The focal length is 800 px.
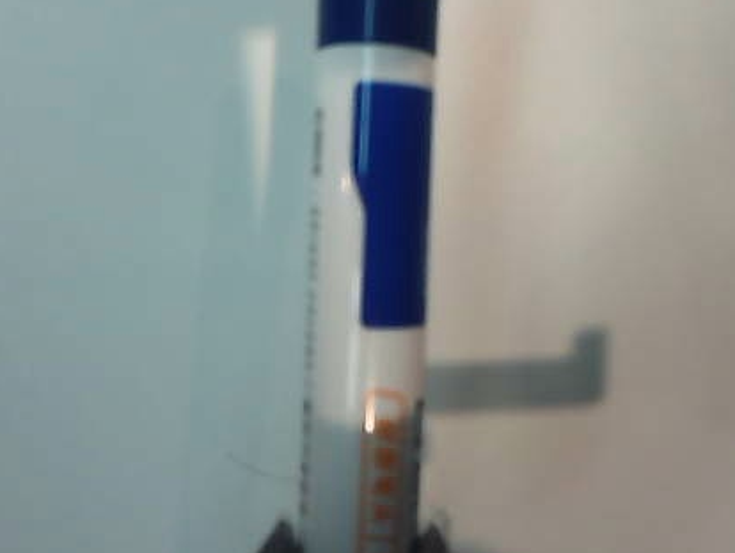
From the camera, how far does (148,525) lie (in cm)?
19.1

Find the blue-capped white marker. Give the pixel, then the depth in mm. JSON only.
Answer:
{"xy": [375, 219], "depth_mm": 81}

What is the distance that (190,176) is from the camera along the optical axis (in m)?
0.16

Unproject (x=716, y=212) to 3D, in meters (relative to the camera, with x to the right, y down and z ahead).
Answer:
(0.074, -0.014, 0.166)

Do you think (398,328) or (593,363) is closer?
(398,328)

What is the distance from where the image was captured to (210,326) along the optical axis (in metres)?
0.17

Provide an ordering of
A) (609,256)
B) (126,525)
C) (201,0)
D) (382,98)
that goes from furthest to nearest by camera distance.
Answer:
(126,525), (609,256), (201,0), (382,98)

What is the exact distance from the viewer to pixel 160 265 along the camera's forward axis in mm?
168

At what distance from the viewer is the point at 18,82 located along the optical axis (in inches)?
6.05

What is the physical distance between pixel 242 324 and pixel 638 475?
0.327 feet

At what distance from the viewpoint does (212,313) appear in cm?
17.2

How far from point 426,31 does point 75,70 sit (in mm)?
95

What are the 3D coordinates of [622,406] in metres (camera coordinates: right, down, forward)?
(0.059, 0.030, 0.183)

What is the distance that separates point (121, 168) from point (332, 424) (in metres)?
0.09

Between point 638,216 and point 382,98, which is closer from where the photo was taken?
point 382,98

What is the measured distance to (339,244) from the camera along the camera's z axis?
83mm

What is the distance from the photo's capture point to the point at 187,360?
176 mm

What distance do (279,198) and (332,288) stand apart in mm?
82
